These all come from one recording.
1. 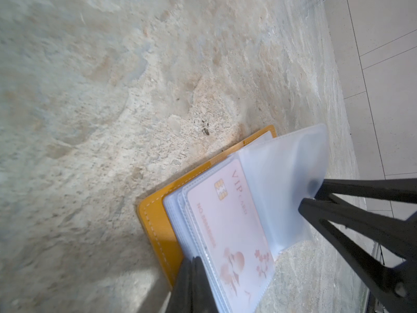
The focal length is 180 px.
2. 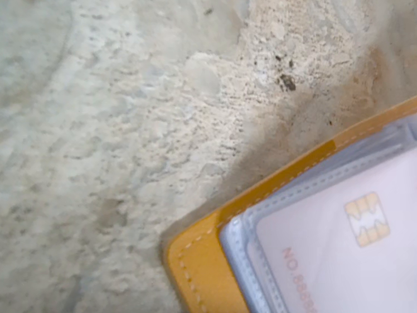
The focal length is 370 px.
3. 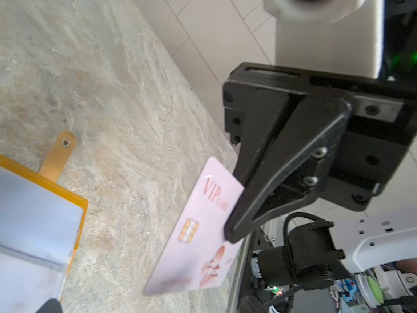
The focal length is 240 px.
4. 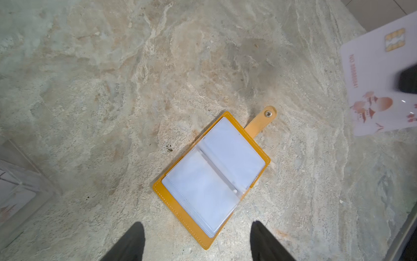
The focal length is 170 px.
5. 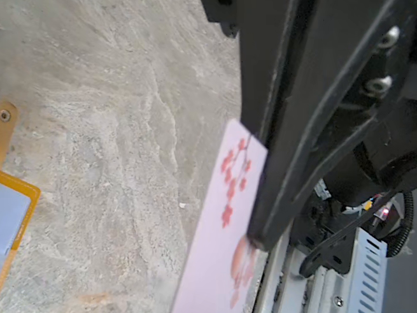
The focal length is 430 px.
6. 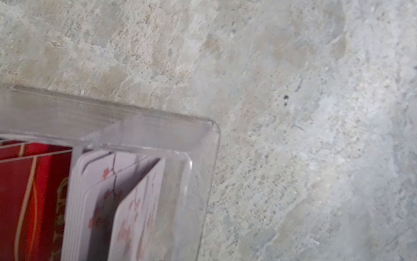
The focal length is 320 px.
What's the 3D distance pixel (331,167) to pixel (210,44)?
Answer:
7.1 centimetres
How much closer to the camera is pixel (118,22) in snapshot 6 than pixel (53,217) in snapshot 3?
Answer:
9.0 centimetres
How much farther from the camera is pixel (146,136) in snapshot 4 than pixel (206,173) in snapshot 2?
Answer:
13.4 centimetres
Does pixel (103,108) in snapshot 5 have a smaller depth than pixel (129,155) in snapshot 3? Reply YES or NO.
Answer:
NO
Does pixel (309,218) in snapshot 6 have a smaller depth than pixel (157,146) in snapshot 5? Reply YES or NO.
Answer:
YES
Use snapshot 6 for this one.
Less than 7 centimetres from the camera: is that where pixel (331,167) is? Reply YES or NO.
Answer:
NO
